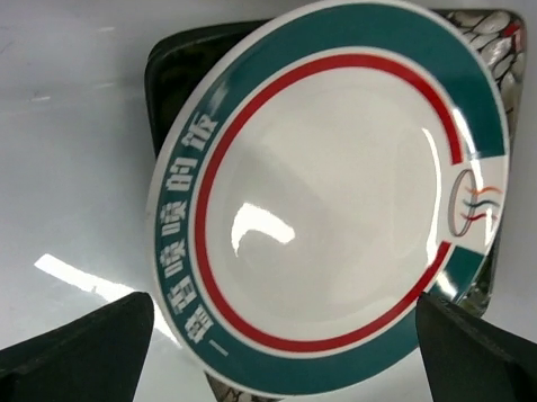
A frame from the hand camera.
Q1. What's nearer the fingertips, the teal-and-red ringed plate located at 331,190 or the square black flowered plate located at 483,39?
A1. The teal-and-red ringed plate

